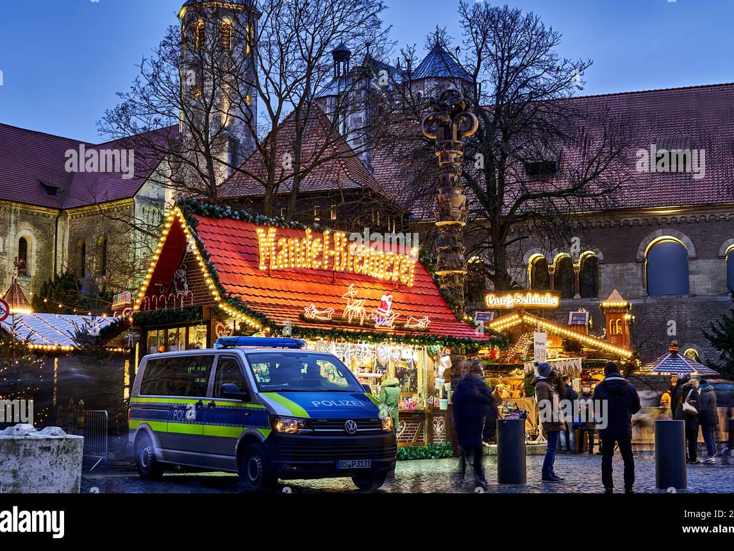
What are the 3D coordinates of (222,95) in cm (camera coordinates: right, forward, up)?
(-803, 5374, 996)

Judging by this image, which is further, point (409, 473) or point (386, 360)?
point (386, 360)

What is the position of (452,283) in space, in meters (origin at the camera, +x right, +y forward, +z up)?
(1.93, 21.83, -0.19)

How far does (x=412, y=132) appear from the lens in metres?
36.1

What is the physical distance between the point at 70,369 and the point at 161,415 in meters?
10.7

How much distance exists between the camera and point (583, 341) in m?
32.9

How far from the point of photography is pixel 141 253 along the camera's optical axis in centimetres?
5765

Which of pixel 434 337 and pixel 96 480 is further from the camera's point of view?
pixel 434 337

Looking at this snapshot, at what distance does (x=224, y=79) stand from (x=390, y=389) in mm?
17522

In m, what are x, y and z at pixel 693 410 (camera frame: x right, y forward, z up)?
(6.70, 19.73, -2.78)

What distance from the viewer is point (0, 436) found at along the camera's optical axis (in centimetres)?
1017

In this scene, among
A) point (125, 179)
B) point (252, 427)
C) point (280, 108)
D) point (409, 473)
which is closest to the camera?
point (252, 427)

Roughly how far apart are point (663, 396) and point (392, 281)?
8752 millimetres

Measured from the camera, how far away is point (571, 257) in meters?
46.5

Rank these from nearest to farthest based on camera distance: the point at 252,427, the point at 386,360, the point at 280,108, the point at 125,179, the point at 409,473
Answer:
the point at 252,427, the point at 409,473, the point at 386,360, the point at 280,108, the point at 125,179

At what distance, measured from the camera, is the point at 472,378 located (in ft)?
46.8

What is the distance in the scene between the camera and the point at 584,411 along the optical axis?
2235cm

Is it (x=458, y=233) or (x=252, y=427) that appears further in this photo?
(x=458, y=233)

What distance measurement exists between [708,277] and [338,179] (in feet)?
63.4

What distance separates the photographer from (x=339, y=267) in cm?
2172

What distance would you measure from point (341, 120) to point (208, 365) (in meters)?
21.8

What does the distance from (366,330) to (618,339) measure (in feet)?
74.1

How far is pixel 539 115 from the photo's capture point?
37108 mm
